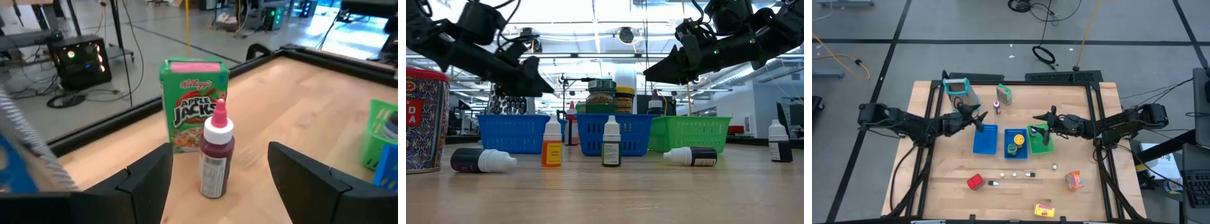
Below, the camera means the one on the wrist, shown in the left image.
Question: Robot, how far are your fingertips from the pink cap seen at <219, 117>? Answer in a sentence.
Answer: The gap between the jaw tips and the pink cap seen at <219, 117> is about 71 millimeters.

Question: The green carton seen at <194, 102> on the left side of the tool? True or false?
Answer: true

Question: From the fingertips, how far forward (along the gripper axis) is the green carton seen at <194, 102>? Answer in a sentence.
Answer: The gripper's remaining advance to be level with the green carton seen at <194, 102> is 135 millimeters.

